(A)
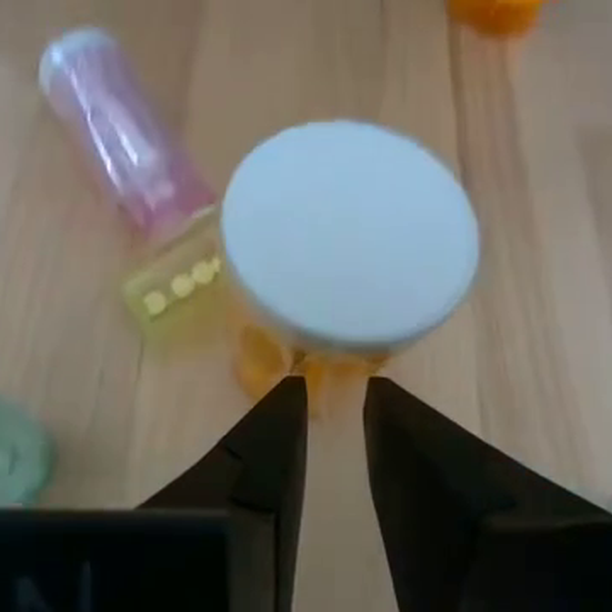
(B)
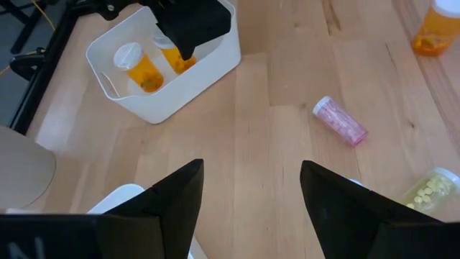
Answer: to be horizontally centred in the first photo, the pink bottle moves right.
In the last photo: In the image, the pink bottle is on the right.
